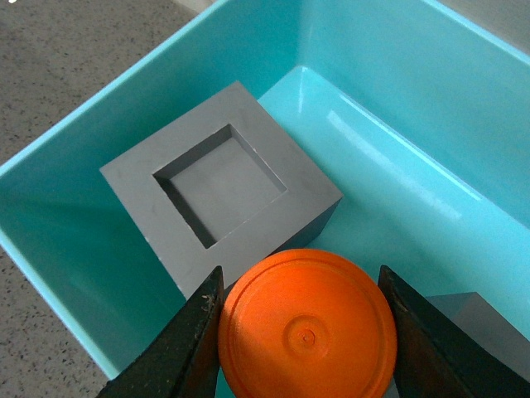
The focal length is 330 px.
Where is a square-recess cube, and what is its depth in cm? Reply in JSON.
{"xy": [219, 190], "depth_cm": 17.8}
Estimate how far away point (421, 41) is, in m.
0.194
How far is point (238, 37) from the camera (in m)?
0.209
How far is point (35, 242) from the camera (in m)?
0.150
